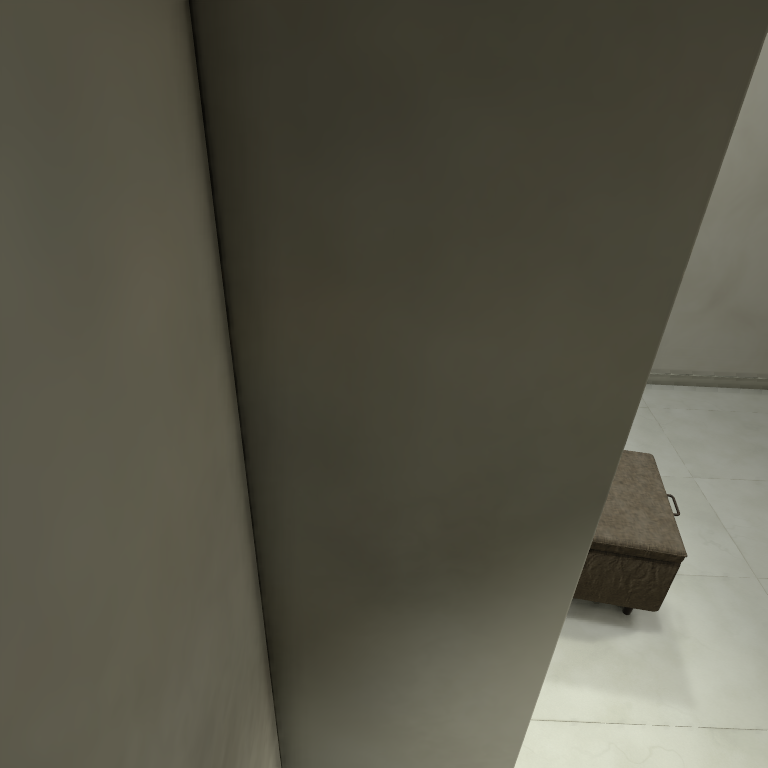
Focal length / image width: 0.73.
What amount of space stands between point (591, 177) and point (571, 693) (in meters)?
1.979

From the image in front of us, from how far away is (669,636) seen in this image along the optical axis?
2085 millimetres

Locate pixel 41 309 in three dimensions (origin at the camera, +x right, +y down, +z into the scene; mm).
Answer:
(-117, -25, 195)

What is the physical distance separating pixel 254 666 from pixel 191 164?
0.487 metres

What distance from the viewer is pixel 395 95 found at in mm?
339

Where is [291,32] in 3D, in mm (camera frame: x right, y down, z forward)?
(-52, -199, 323)

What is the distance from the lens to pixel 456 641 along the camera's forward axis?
2.072 ft

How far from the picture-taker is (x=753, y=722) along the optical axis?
183.7 cm

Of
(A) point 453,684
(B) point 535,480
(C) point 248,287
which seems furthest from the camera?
(A) point 453,684

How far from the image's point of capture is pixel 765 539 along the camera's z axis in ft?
8.209

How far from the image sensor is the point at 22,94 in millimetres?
180

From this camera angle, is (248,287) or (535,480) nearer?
(248,287)

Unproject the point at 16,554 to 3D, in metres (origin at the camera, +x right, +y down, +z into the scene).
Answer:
(-0.121, 0.056, 0.188)

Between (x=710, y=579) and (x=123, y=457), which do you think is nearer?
(x=123, y=457)

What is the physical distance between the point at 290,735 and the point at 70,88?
0.788 metres

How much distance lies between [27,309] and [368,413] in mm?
301

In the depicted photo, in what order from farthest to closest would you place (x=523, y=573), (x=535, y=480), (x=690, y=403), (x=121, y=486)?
(x=690, y=403)
(x=523, y=573)
(x=535, y=480)
(x=121, y=486)

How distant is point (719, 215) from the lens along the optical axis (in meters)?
2.990

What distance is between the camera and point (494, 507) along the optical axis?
520mm

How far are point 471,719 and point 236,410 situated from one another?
1.732ft

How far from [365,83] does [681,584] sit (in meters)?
2.485

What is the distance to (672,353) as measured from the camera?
3441 millimetres

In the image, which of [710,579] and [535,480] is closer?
[535,480]
